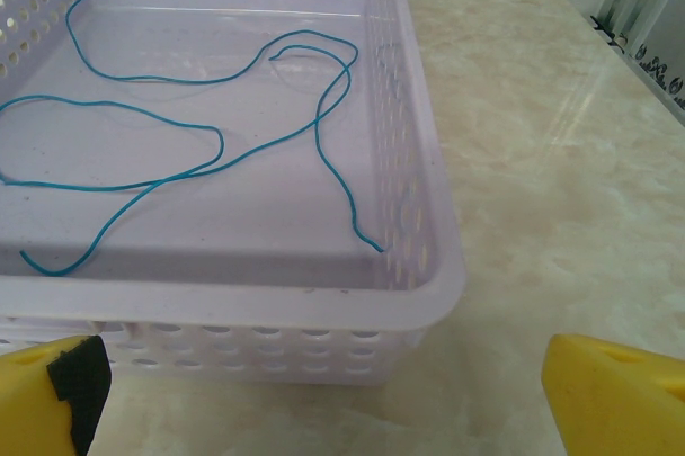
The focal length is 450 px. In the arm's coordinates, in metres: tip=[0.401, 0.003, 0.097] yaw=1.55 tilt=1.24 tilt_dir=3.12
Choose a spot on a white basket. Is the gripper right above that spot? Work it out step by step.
White basket: pixel (238, 275)
Where the gripper would land: below the picture
Offset right in the picture ~ -0.040 m
Offset up in the picture ~ 0.075 m
Picture right, in the arm's axes = (cos(yaw), sin(yaw)) = (cos(1.55), sin(1.55)) = (0.021, 1.000)
Picture up, in the arm's axes = (-sin(yaw), cos(yaw)) = (-1.000, 0.021)
Move = offset right * picture right + offset up * picture up = -0.040 * (0.021, 1.000) + 0.075 * (-1.000, 0.021) = (-0.076, -0.038) m
Target = tip + move = (0.401, 0.003) + (-0.076, -0.038) = (0.325, -0.035) m
Length of the move = sqrt((-0.076)**2 + (-0.038)**2) = 0.085 m
Lined up (within 0.02 m)? 0.085 >= 0.02, so no
